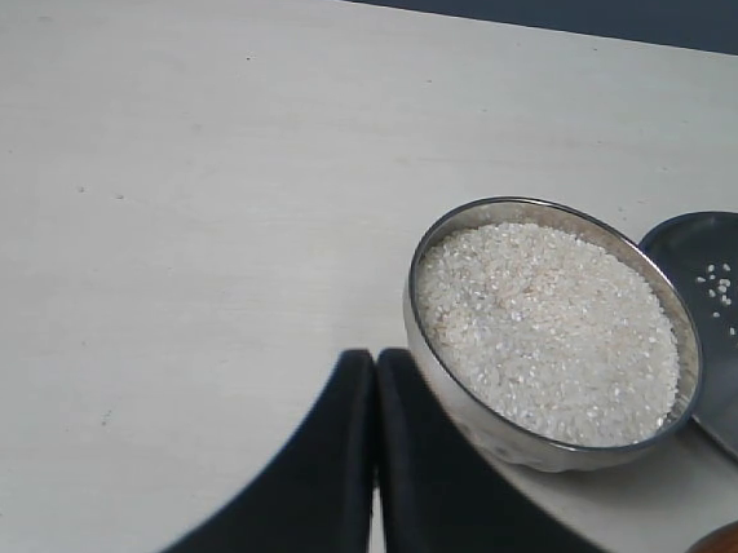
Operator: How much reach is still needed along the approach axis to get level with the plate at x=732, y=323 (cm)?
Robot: 23.6 centimeters from the fingertips.
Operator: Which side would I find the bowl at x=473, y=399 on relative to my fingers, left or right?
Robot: Right, that's it.
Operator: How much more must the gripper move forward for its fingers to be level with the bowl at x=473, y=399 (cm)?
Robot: Around 10.4 centimeters forward.
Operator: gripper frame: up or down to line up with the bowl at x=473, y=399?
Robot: Move down.
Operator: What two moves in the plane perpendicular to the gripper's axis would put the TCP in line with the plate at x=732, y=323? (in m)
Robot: You'd move 0.214 meters right and 0.115 meters down.
